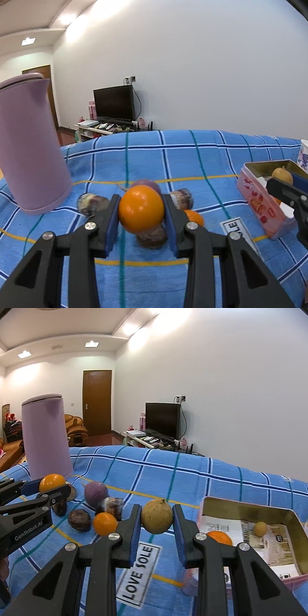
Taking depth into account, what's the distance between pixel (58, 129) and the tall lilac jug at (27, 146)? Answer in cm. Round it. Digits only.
440
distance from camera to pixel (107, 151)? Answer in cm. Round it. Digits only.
31
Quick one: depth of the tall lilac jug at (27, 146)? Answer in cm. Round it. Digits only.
15
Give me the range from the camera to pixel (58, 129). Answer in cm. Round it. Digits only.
361
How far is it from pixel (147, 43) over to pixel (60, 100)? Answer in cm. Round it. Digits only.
301
